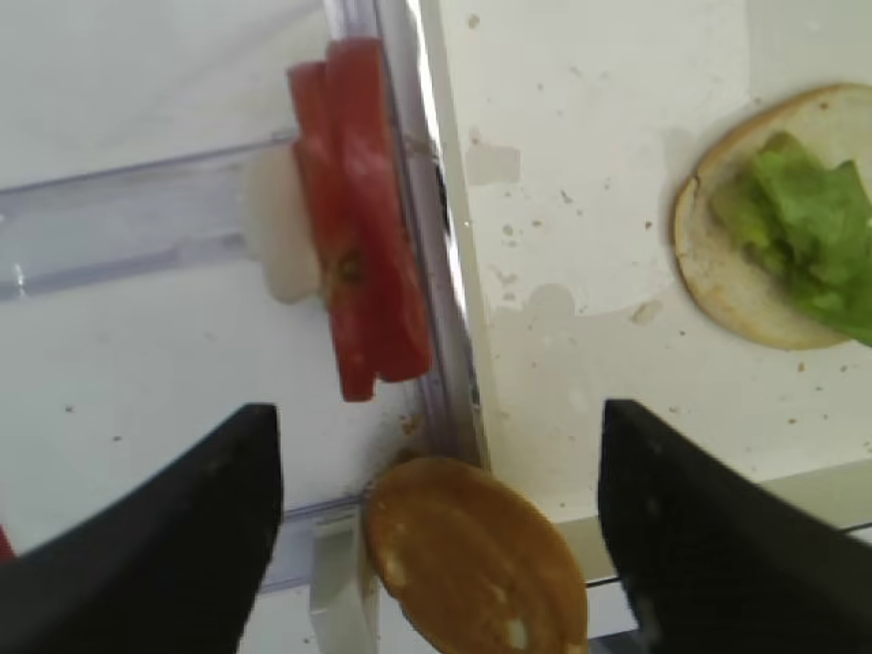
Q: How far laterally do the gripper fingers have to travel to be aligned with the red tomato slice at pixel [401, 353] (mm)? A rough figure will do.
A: 10 mm to the left or so.
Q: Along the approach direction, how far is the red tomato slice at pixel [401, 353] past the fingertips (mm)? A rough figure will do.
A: 51 mm ahead.
